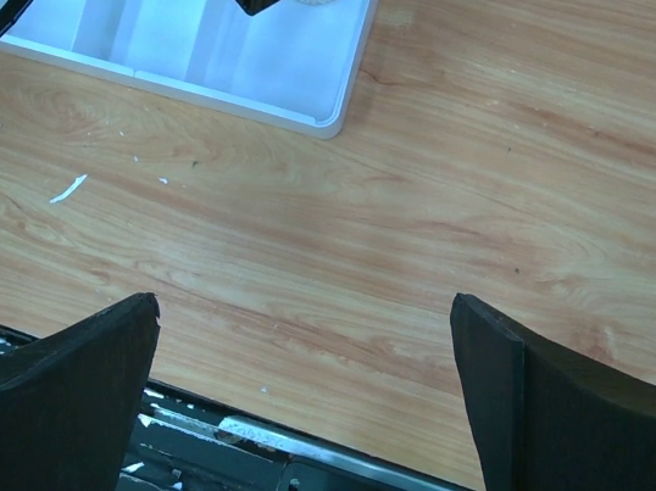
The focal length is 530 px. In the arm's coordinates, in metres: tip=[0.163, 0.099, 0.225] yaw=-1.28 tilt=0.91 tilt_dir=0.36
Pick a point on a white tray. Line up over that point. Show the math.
White tray: pixel (135, 21)
Where the gripper would land: (339, 279)
Gap right in the image ≈ -0.146 m
Gap up in the image ≈ 0.184 m
Image right, in the arm's axes = (cos(yaw), sin(yaw)) = (cos(-1.28), sin(-1.28)) = (0.287, -0.958)
Image up, in the arm's axes = (-sin(yaw), cos(yaw)) = (0.958, 0.287)
Move = gap right × image right + gap up × image up = -0.146 × (0.287, -0.958) + 0.184 × (0.958, 0.287) = (0.134, 0.193) m
Target = tip + move = (0.163, 0.099) + (0.134, 0.193) = (0.297, 0.292) m
Length of the move = √(0.134² + 0.193²) = 0.235 m
Lined up already (within 0.02 m)? 0.235 ≥ 0.02, so no
